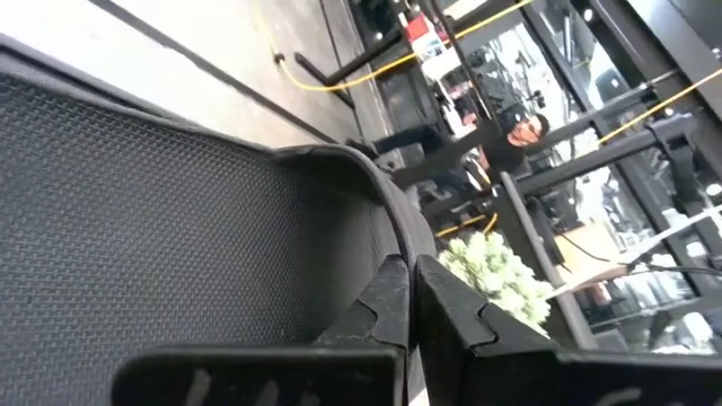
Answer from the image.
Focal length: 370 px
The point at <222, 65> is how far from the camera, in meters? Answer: The camera is 1.83 metres from the point at <222, 65>.
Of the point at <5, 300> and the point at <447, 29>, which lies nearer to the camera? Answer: The point at <5, 300> is closest.
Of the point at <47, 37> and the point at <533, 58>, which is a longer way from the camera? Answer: The farther one is the point at <533, 58>.
